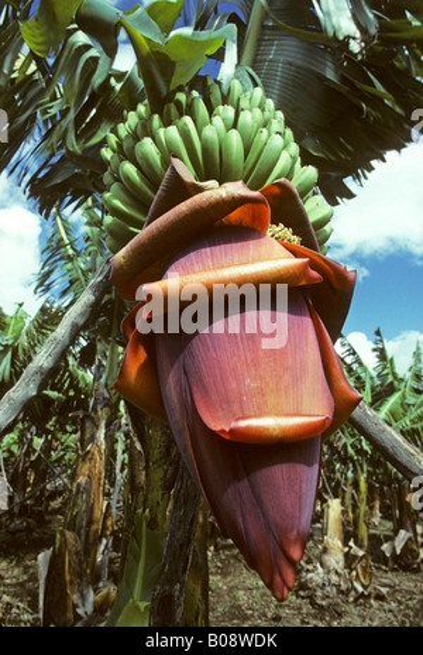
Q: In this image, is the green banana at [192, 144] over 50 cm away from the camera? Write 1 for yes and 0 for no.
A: 1
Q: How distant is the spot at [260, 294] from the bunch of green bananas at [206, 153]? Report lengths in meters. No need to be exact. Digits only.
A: 0.31
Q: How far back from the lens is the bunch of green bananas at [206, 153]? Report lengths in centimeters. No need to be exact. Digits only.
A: 85
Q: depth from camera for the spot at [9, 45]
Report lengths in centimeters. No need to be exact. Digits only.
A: 114
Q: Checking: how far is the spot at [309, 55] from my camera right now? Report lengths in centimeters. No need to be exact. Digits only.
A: 125
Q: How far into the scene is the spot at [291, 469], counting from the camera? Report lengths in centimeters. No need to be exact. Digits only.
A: 61
